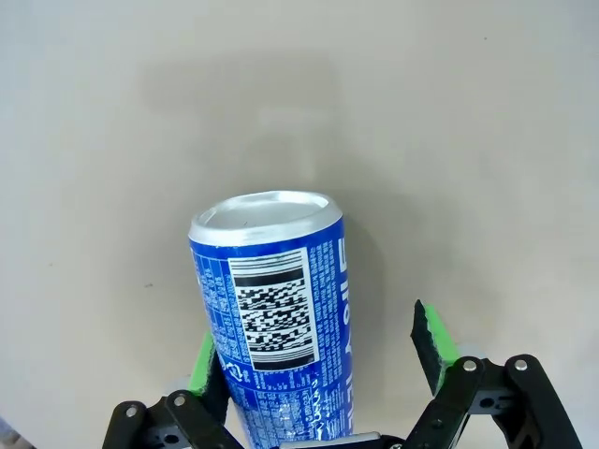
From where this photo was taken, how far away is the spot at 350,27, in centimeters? 12.0 cm, roughly.
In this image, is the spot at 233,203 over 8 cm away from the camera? Yes.
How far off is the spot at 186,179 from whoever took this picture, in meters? Estimated at 0.136 m.
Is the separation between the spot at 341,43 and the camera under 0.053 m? No.
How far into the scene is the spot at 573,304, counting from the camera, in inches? Somewhere near 6.4 in.
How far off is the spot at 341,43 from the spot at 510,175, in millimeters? About 99 mm apart.
